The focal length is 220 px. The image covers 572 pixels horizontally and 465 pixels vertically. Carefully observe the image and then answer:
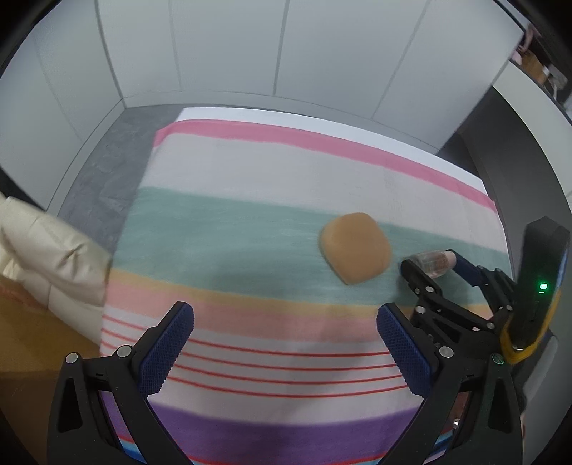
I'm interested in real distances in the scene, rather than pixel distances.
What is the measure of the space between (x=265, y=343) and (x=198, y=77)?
1.088 metres

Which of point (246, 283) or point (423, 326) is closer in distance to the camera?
point (423, 326)

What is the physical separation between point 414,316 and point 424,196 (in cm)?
18.1

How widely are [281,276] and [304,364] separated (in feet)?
0.244

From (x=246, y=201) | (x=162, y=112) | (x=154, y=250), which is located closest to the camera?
(x=154, y=250)

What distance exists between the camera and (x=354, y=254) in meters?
0.181

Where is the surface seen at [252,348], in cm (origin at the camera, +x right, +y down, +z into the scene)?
(-2.4, 8.2, 15.3)

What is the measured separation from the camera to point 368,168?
0.237 meters

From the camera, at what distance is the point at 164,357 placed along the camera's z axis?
72 millimetres

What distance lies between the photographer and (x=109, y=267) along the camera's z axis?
0.495ft

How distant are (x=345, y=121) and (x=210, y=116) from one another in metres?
0.889

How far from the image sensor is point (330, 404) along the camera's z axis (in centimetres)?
14.2

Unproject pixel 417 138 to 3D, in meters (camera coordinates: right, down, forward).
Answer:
(0.684, -0.534, 0.897)

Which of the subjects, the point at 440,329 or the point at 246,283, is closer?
the point at 440,329

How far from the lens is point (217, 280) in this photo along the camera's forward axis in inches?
6.63

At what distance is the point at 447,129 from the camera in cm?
76.7

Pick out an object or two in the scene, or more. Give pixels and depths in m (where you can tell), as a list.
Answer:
- sponge [355, 246]: 0.182 m
- bottle [432, 264]: 0.169 m
- cream padded cushion [46, 257]

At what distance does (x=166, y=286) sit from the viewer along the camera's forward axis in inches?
6.25
